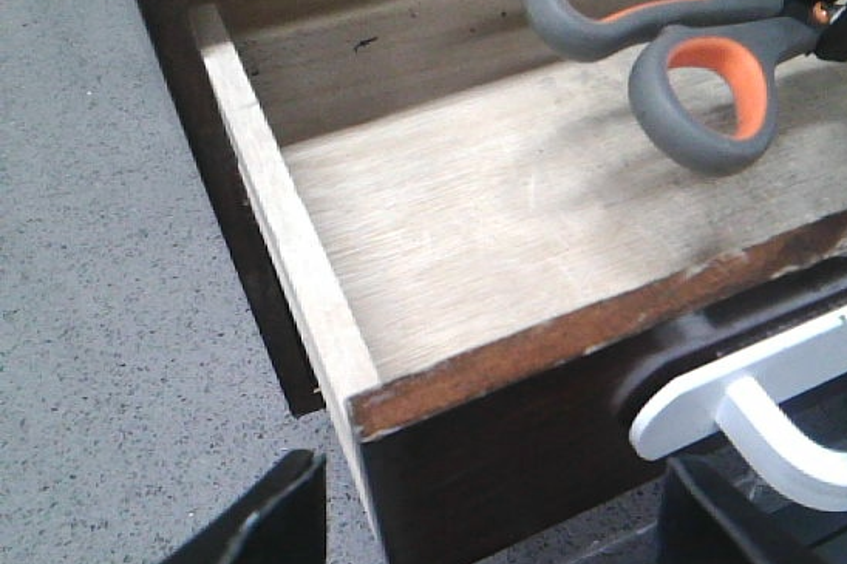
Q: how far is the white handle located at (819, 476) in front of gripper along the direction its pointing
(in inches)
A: 1.1 inches
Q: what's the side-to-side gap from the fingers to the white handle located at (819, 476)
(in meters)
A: Right by 0.063 meters
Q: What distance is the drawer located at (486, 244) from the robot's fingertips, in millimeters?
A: 147 millimeters
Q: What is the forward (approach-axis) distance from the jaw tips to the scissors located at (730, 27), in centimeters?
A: 14.2 centimeters
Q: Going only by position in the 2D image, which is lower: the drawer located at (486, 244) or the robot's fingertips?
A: The robot's fingertips
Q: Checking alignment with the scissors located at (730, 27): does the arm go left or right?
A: Right
